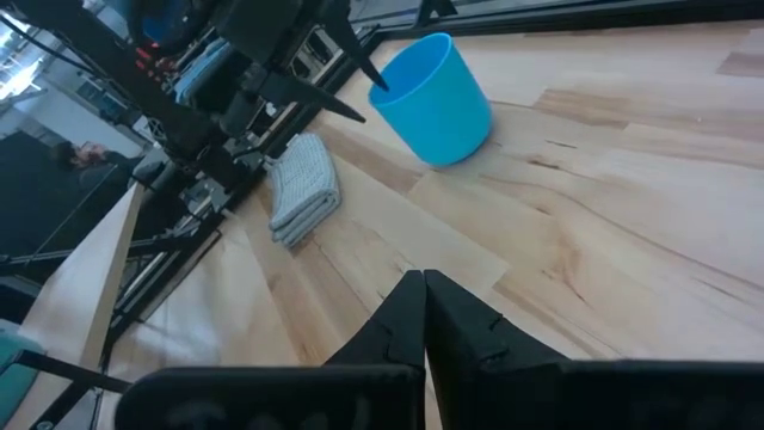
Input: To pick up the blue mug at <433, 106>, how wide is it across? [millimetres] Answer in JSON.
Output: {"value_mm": 79}
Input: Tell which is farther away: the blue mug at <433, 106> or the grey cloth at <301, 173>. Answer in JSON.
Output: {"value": "grey cloth"}
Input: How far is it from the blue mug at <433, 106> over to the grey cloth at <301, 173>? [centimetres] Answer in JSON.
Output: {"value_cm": 27.4}
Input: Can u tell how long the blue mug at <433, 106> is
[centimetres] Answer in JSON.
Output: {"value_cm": 11.6}
